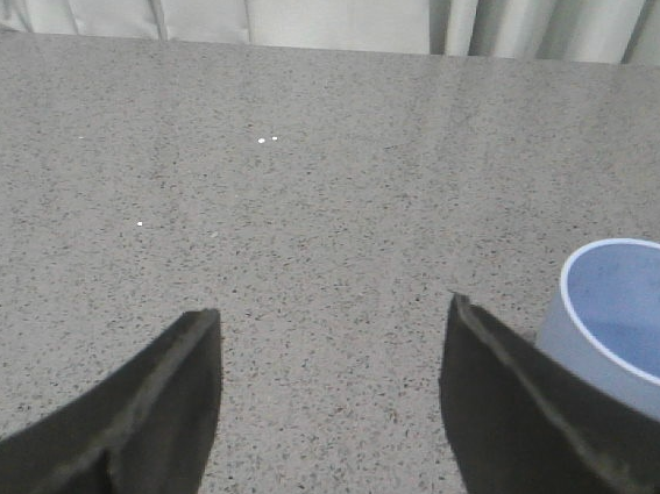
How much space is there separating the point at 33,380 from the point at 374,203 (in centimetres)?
24.7

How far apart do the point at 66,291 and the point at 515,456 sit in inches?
12.84

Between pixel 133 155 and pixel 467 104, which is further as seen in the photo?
pixel 467 104

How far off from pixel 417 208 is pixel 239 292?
151 millimetres

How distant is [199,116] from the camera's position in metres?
0.500

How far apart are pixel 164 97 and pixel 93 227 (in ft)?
0.580

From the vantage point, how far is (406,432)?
11.83 inches

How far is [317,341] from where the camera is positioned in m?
0.337

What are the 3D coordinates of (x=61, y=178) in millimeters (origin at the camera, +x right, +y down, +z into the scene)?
(-203, -52, 430)

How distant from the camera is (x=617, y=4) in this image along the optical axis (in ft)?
1.910

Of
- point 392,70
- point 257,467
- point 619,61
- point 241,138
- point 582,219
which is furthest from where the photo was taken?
point 619,61

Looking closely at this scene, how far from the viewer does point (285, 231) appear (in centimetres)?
40.2

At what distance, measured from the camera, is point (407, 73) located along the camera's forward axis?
57.6cm

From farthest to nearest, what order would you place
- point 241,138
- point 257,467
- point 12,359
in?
point 241,138, point 12,359, point 257,467

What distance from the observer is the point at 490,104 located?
0.542 m

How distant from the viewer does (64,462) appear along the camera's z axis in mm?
67

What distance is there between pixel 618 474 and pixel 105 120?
0.497 m

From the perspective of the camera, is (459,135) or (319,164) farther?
(459,135)

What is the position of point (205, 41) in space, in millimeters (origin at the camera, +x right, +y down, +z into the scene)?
(-134, -221, 602)

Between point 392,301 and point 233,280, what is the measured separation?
102 mm

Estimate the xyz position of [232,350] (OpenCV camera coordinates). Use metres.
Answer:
(-0.056, 0.059, 0.330)

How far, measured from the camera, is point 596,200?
1.461ft

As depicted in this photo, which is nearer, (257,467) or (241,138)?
(257,467)
